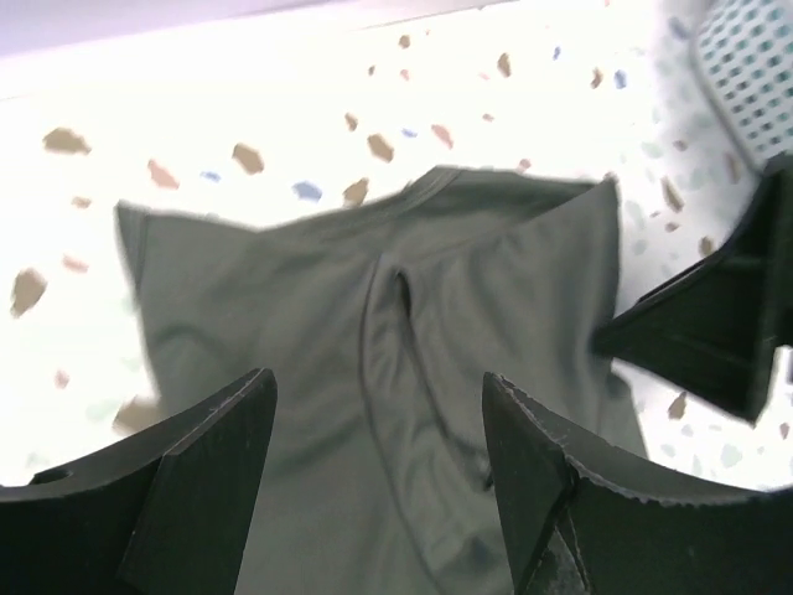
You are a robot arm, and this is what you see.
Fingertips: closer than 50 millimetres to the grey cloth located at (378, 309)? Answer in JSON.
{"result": false}

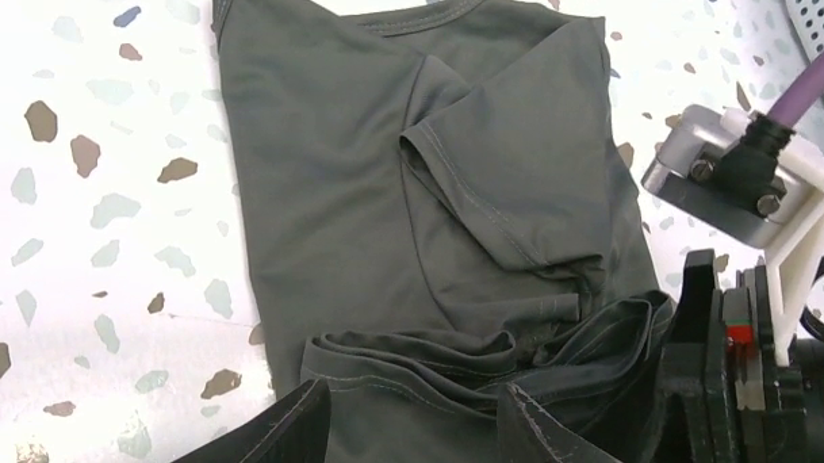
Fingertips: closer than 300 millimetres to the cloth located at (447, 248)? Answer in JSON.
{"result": true}

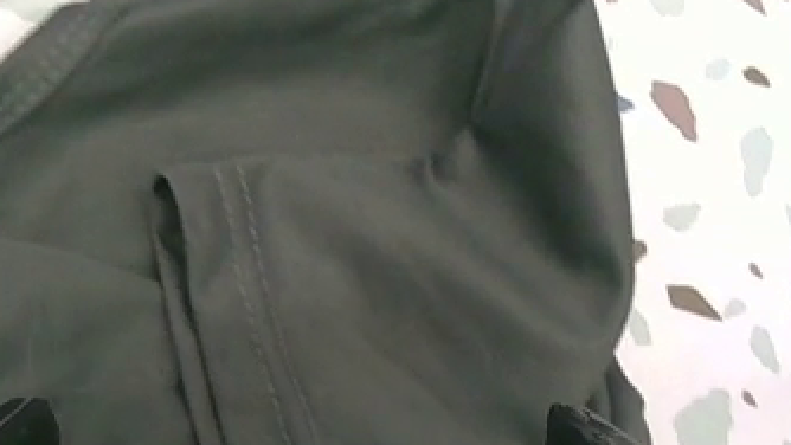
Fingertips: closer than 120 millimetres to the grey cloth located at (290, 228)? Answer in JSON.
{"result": true}

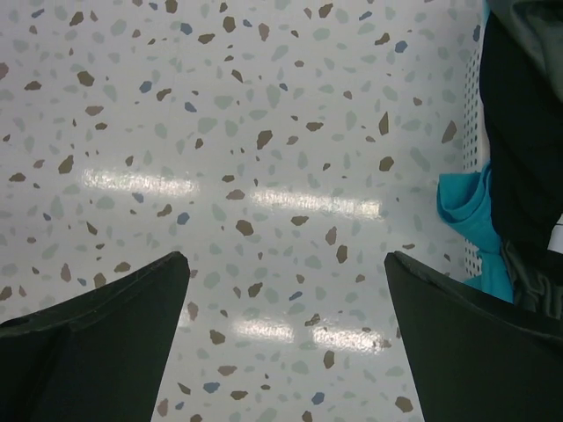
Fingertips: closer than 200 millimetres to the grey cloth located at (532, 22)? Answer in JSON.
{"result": false}

